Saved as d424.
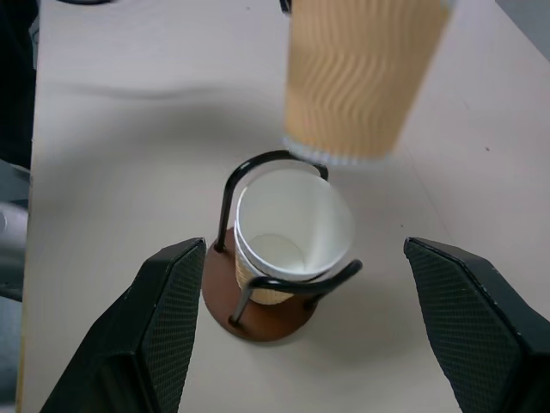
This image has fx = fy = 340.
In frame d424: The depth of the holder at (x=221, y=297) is 11 inches.
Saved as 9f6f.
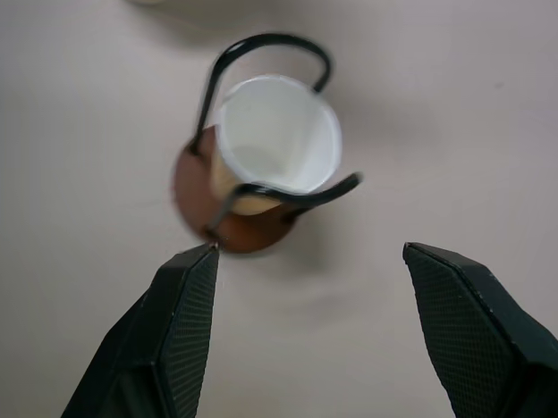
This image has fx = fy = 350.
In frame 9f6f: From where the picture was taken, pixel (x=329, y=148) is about 9 inches away.
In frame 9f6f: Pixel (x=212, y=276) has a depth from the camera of 4 inches.
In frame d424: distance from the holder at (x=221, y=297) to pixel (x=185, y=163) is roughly 5 inches
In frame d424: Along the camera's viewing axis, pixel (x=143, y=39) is 16 inches out.
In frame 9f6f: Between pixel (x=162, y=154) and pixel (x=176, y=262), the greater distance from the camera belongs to pixel (x=162, y=154).
